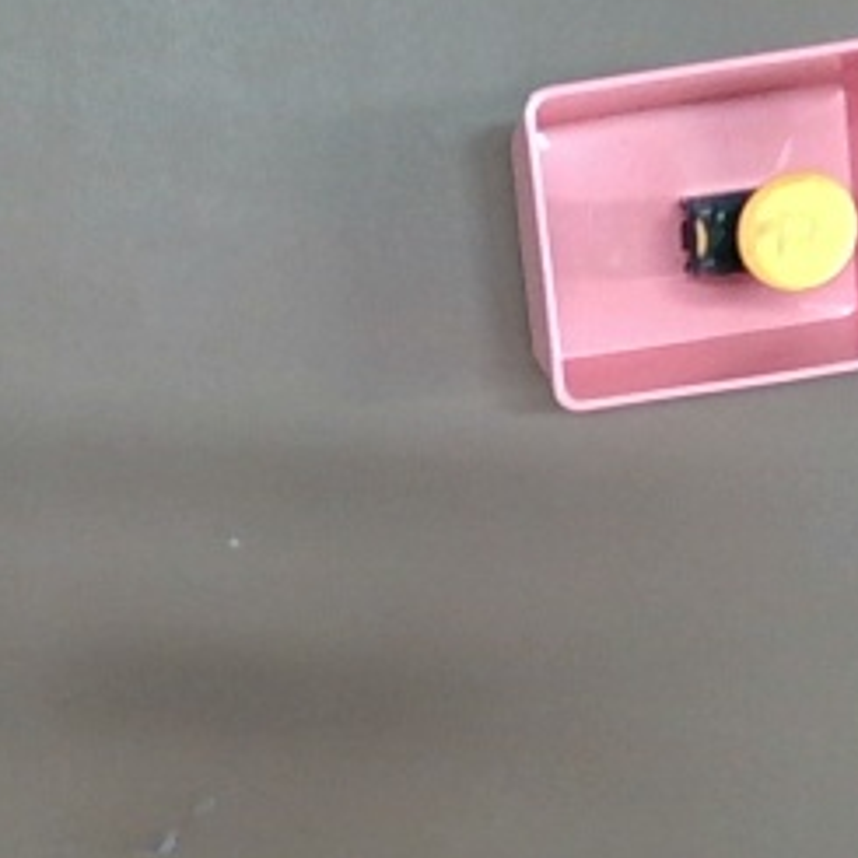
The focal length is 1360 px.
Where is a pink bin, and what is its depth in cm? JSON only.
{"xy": [614, 148], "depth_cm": 51.9}
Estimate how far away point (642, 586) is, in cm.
55.4
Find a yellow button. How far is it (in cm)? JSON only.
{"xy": [803, 225], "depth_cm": 44.6}
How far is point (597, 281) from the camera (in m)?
0.530
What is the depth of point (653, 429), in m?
0.541
